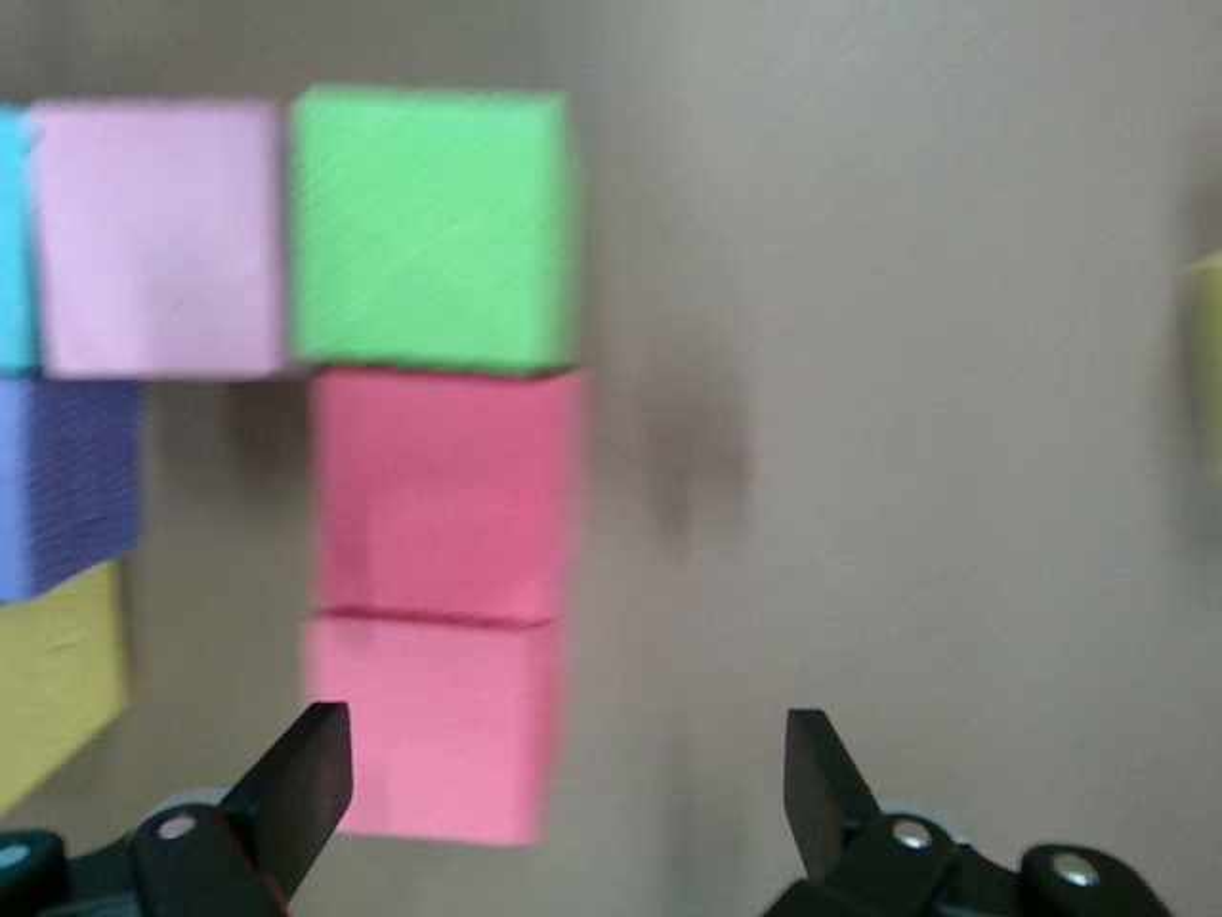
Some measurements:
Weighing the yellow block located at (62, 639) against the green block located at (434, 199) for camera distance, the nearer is the green block.
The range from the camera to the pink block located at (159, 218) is 17 centimetres.
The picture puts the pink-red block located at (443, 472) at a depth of 18 centimetres.
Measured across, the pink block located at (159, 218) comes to 6 centimetres.
